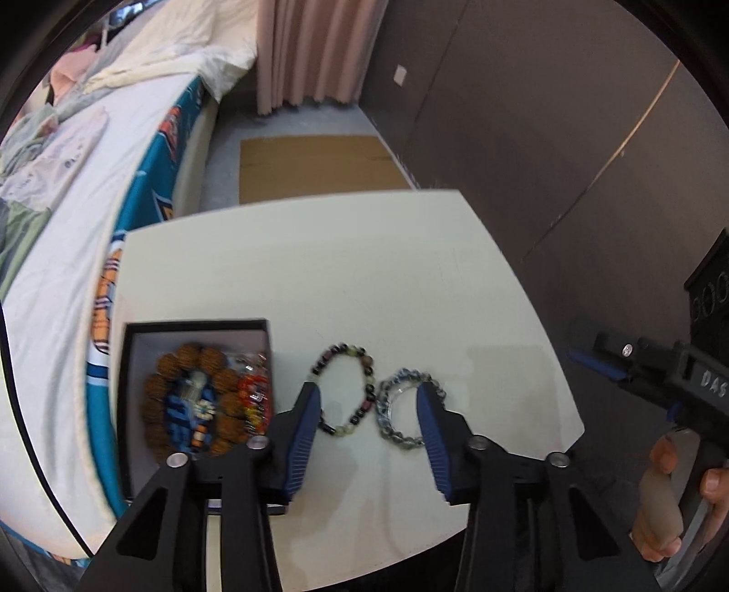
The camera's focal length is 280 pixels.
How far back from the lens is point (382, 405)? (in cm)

21.0

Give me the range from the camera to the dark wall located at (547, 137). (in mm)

479

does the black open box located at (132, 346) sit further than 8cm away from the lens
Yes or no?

Yes

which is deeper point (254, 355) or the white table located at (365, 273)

white table located at (365, 273)

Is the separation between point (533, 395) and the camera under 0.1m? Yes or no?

No

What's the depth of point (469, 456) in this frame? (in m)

0.072

